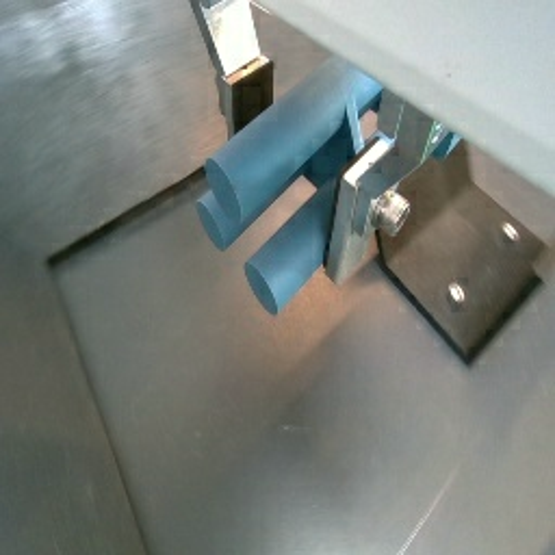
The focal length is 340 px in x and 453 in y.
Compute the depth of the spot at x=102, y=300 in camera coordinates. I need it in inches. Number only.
9.4

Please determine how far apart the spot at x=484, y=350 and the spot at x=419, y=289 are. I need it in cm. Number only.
5.1

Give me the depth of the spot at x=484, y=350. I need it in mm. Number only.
229

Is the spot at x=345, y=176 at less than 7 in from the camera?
Yes

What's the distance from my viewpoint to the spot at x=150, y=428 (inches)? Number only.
7.9

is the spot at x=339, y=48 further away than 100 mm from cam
No

